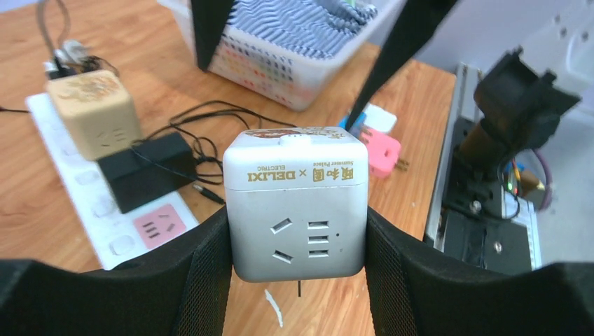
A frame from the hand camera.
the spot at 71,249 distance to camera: 0.26 meters
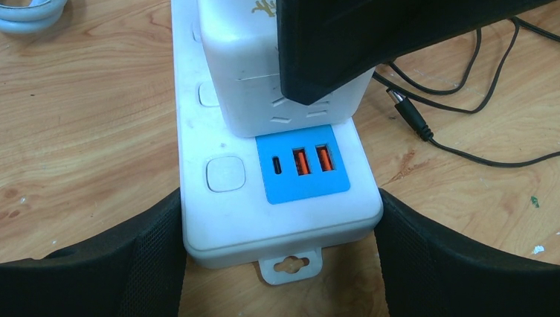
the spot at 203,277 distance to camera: 0.14 meters
